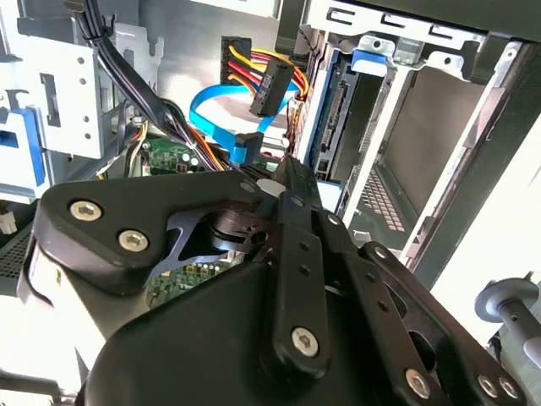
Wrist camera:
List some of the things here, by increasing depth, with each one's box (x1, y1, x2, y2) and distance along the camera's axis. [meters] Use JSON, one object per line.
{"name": "black power connector", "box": [250, 59, 294, 117], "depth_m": 0.139}
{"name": "metal drive bracket", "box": [0, 0, 104, 159], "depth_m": 0.171}
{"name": "black power connector", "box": [220, 36, 252, 85], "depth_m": 0.171}
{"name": "metal drive bracket", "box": [114, 23, 164, 92], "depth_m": 0.255}
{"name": "black cable bundle", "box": [70, 0, 223, 171], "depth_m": 0.268}
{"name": "green circuit board", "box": [254, 157, 278, 173], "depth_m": 0.311}
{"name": "green circuit board", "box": [145, 140, 202, 173], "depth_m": 0.352}
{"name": "green circuit board", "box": [147, 261, 232, 309], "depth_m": 0.450}

